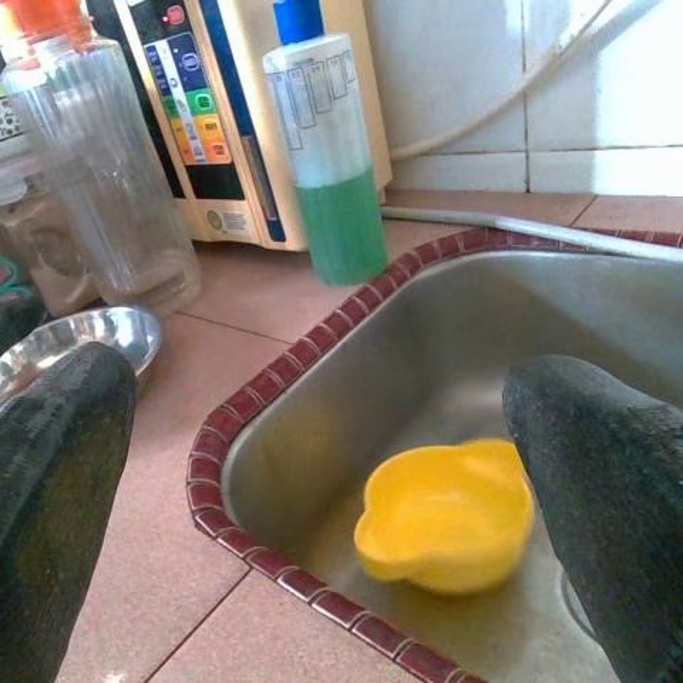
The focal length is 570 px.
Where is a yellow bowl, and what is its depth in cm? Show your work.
Pixel: (446, 517)
Edge pixels: (434, 446), (453, 594)
Apparent size = √((453 - 434)² + (594 - 446)²) = 149 px
Actual size ≈ 10.3 cm
Distance = focal length · actual size / apparent size = 570 · 10.3 / 149 = 39.4 cm
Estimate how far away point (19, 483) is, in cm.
6.2
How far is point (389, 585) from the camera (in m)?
0.39
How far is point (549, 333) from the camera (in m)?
0.45
